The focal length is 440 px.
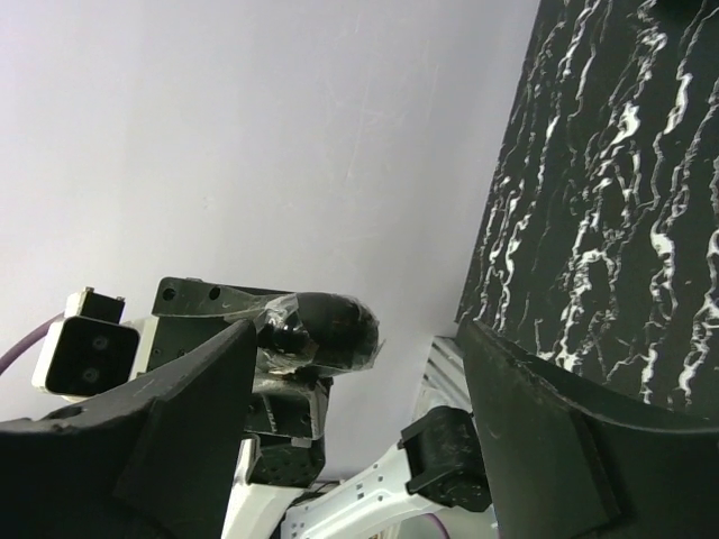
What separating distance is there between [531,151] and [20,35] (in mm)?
666

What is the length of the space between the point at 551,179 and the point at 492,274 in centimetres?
15.6

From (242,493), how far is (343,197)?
435mm

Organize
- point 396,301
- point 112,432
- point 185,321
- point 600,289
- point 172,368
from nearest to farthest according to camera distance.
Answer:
point 112,432, point 172,368, point 185,321, point 600,289, point 396,301

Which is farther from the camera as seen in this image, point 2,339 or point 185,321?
point 2,339

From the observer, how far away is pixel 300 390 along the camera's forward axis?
0.164m

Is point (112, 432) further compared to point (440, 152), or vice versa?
point (440, 152)

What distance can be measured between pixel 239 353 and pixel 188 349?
127 mm

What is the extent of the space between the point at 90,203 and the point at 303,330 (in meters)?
0.597

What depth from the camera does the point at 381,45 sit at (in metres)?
0.640

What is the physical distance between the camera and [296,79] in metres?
0.624

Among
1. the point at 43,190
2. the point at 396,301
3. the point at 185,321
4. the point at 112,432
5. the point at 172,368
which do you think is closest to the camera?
the point at 112,432

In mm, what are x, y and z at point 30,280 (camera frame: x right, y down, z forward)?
(-462, 8, 603)

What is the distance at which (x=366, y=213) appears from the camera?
691mm

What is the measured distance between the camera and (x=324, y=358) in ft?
0.453

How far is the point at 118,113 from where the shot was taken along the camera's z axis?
582 mm

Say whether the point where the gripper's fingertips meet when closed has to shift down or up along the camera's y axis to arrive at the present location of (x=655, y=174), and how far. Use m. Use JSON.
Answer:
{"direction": "up", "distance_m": 0.111}

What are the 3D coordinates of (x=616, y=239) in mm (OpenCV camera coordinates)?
(250, -34, 432)

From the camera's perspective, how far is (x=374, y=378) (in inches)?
29.91

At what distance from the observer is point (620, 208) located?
1.420 ft

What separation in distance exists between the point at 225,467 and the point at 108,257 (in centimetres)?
61.0

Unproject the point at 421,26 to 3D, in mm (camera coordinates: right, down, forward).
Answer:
(86, -367, 647)

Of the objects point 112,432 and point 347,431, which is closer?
point 112,432

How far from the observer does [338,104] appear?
2.117ft

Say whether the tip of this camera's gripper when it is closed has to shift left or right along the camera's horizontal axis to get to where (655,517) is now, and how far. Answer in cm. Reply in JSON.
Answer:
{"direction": "right", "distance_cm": 3.9}

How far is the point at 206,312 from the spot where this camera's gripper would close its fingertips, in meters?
0.110

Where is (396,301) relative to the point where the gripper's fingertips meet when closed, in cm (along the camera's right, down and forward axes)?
(5.5, 2.6, 58.6)
